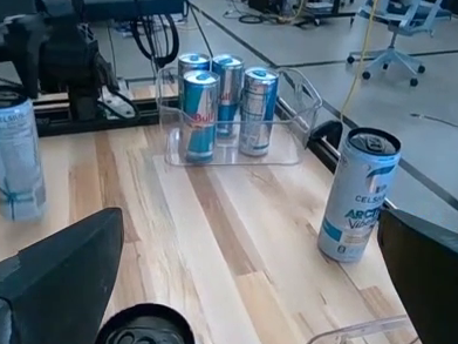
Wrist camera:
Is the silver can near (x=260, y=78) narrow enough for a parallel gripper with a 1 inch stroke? No
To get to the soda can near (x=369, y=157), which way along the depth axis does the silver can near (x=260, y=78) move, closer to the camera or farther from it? Closer
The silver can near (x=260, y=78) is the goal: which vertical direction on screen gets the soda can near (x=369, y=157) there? Up
